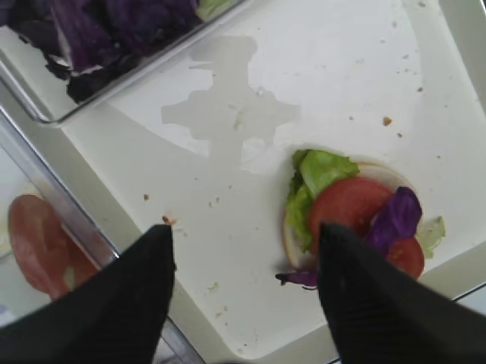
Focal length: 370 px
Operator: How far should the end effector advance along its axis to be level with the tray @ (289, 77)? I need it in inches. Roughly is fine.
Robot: 5 inches ahead.
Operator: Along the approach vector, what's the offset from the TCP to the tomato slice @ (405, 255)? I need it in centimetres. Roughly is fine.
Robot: I'd say 9 centimetres.
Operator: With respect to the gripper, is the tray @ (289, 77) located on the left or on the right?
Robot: Right, no doubt.
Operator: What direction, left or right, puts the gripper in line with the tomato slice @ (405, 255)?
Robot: Looks like right.
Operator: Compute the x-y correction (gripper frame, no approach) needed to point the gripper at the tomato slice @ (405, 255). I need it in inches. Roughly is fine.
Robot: It's 4 inches to the right and 3 inches down.
